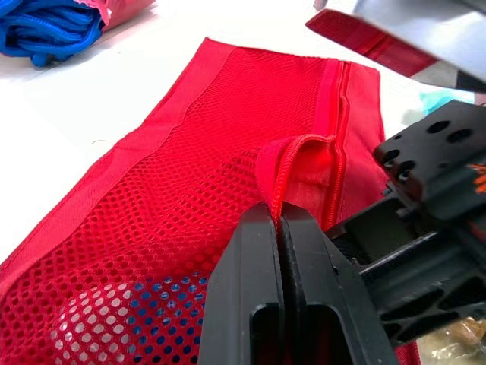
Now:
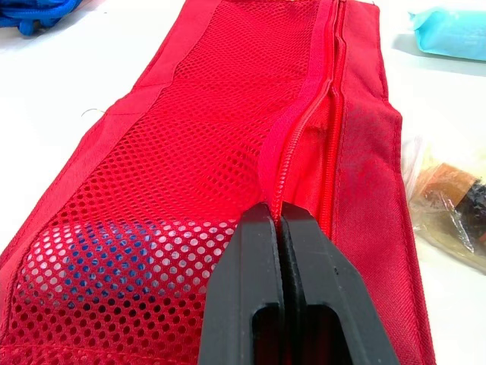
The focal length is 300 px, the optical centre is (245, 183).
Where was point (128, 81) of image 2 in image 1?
[138, 121]
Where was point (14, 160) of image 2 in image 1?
[14, 193]
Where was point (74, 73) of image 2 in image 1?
[83, 107]
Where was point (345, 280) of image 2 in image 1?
on the gripper
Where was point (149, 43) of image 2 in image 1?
[160, 85]
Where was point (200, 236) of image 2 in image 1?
hidden
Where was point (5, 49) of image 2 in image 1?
[16, 78]
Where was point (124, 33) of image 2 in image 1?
[135, 72]
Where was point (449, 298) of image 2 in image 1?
out of view
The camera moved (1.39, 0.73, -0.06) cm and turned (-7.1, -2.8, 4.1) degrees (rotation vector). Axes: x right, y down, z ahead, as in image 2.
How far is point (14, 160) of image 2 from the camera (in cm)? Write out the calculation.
Same point in image 1: (14, 193)
Lens distortion: too large to triangulate
Depth by eye ≈ 18.7 cm
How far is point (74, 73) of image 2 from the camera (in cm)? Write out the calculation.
Same point in image 1: (83, 107)
Lens distortion: small
With the camera's turn undone = (83, 107) rotated by (7.1, 2.8, -4.1) degrees = (90, 80)
Shift in x = 90 - 74 = 16 px
Pixels from centre = 90 - 245 = -155 px
Depth = (focal length * move right - pixels from centre * move ahead) / shift = (300 * 1.39 - (-155) * (-0.06)) / 16 = (417 - 9.3) / 16 = 407.7 / 16 = 25.5 cm
